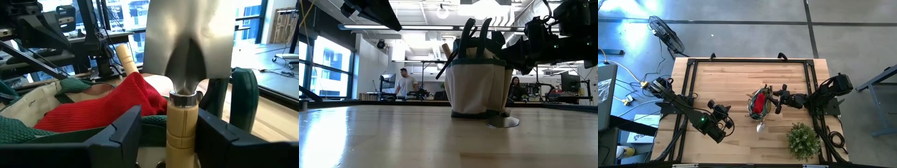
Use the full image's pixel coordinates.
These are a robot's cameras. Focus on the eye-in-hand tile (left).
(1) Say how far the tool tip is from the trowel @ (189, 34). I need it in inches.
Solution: 2.2 in
